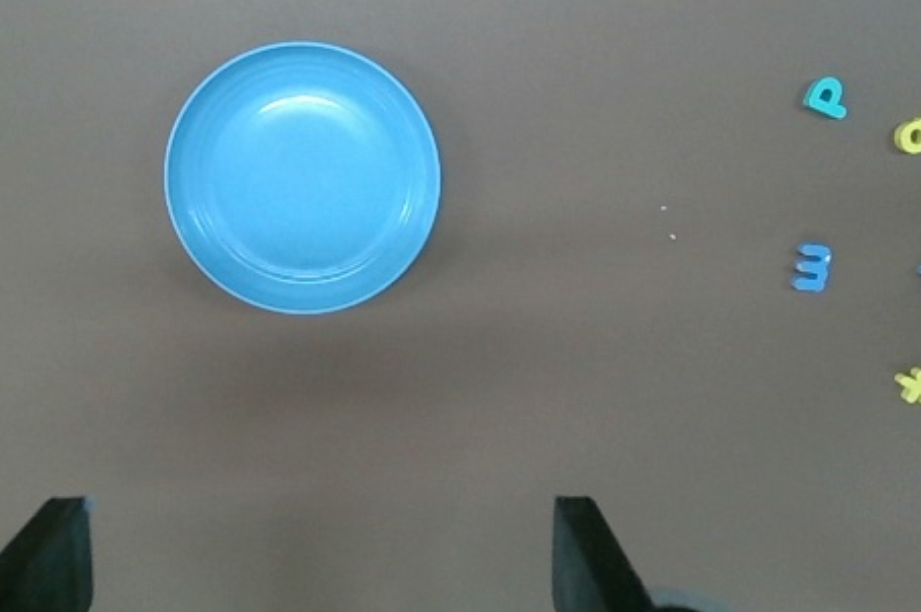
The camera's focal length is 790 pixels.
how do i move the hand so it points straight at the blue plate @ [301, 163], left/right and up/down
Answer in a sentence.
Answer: Relative to where the gripper currently aims, the blue plate @ [301, 163] lies 4.4 cm left and 6.6 cm up.
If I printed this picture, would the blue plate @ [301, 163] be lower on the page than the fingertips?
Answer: No.
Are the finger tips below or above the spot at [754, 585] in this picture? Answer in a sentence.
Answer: The finger tips appear above the spot at [754, 585] in the picture.
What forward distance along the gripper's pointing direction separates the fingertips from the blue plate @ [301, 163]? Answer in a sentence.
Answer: Along the gripper's pointing direction, the blue plate @ [301, 163] lies ahead of the fingertips by 42.3 cm.
